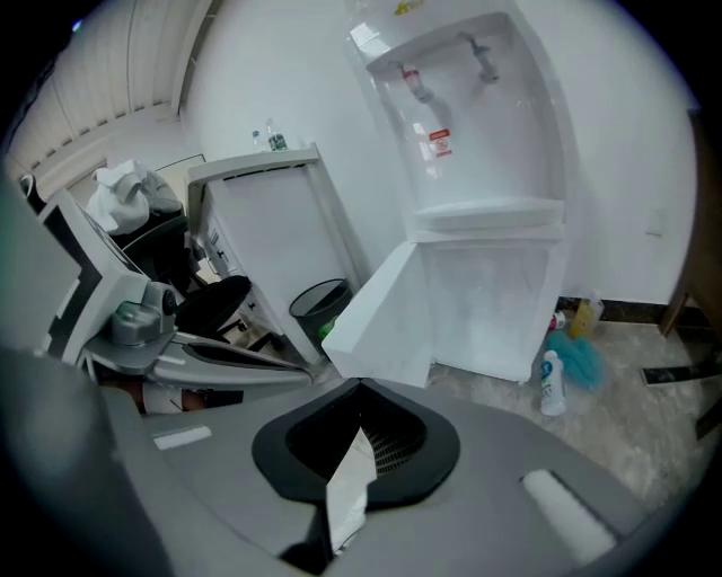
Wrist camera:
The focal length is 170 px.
Question: Depth of pixel [329, 189] from the viewer in mm?
Answer: 660 mm

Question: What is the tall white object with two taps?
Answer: It is a water dispenser.

Question: I want to know how far the door at [384, 321] is from pixel [405, 133]. I need it in mm.
Answer: 307 mm

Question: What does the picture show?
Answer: A wide-angle view of a room with a white water dispenser whose lower door is open, a white cabinet with bottles on top, a dark bin, some bottles on the floor, and grey robot equipment in the foreground.

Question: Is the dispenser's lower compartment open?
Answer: Yes, its lower door is swung open.

Question: distance camera the door at [384, 321]
I need it in mm.
Answer: 192 mm

Question: Is pixel [448, 258] farther from the camera than pixel [361, 205], or is it the other way around?
Answer: pixel [361, 205]

